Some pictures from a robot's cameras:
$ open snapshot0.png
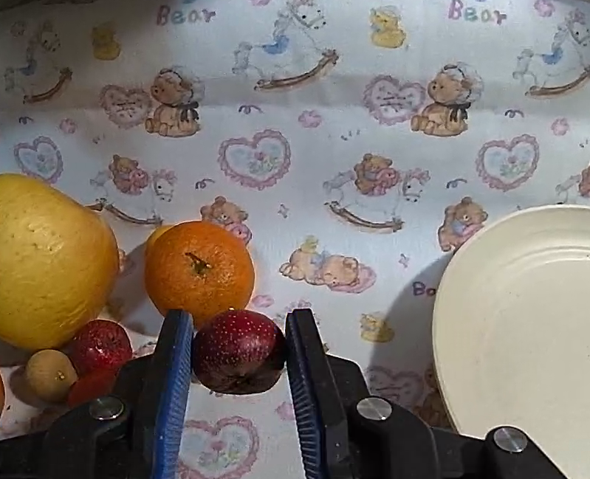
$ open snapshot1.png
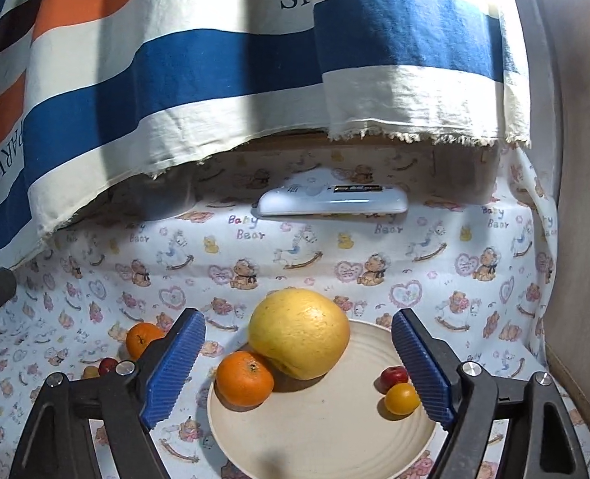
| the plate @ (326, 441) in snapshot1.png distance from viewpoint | 17 cm |
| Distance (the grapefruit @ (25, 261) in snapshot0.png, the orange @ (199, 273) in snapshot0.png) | 7 cm |
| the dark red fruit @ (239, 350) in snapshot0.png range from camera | 11 cm |
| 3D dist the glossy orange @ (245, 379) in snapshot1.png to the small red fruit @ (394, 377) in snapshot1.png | 13 cm |
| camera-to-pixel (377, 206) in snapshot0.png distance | 24 cm |
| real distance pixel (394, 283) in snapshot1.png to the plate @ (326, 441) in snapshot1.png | 17 cm |
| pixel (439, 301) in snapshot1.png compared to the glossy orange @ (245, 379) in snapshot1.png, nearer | the glossy orange @ (245, 379) in snapshot1.png |
